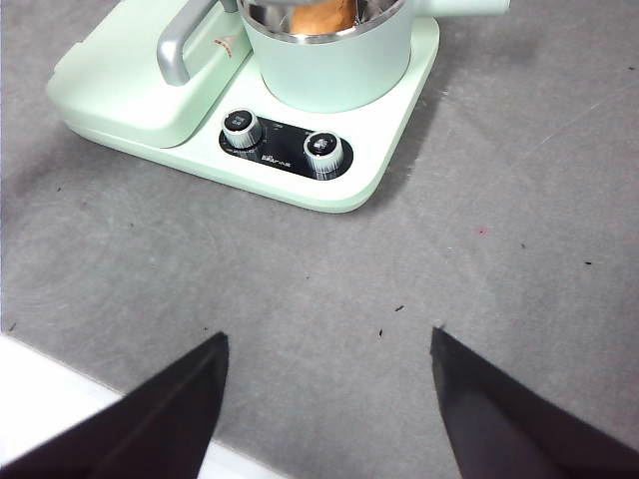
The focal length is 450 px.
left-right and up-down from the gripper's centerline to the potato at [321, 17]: 5 millimetres left, 108 millimetres up
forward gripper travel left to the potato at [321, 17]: 319 millimetres
